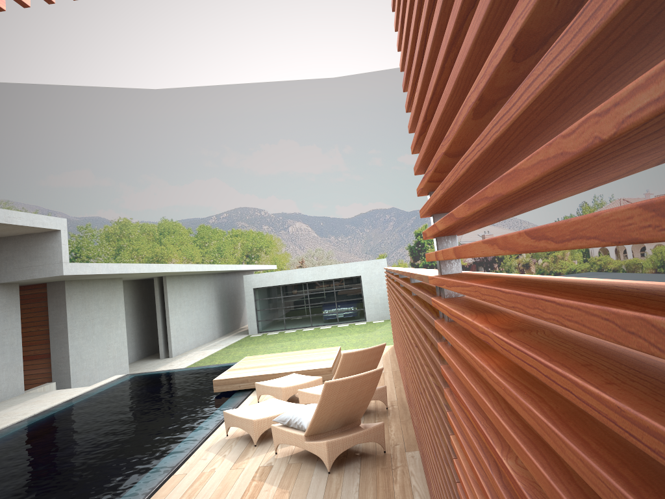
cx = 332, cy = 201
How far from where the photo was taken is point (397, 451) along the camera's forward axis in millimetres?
5559

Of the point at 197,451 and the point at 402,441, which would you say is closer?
the point at 402,441

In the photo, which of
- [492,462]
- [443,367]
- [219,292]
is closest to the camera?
[492,462]

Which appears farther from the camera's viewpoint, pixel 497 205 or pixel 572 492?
pixel 497 205

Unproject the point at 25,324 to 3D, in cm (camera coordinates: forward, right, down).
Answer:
(1456, -780, 313)

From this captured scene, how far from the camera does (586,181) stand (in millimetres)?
771

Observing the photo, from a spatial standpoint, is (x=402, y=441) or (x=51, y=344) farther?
(x=51, y=344)

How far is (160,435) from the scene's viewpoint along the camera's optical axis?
7.29m

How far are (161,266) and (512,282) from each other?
55.2ft

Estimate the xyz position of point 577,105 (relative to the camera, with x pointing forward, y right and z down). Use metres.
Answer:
(0.70, 0.30, -0.12)

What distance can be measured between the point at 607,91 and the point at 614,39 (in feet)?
0.61

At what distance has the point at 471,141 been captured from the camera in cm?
129

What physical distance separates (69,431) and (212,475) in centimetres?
374

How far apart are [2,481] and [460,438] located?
247 inches

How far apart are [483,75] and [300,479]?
5.04 metres

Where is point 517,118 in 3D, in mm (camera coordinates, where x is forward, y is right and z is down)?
(733, 236, -106)

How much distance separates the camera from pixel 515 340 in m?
0.94

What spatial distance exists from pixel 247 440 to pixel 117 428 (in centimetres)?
247

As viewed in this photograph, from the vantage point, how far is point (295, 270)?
2697 cm

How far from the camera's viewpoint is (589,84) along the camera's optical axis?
612 mm

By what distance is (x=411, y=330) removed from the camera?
4.15m

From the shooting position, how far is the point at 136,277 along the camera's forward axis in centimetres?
1867

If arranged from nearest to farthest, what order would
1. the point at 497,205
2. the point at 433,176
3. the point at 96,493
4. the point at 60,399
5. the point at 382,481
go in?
the point at 497,205, the point at 433,176, the point at 382,481, the point at 96,493, the point at 60,399
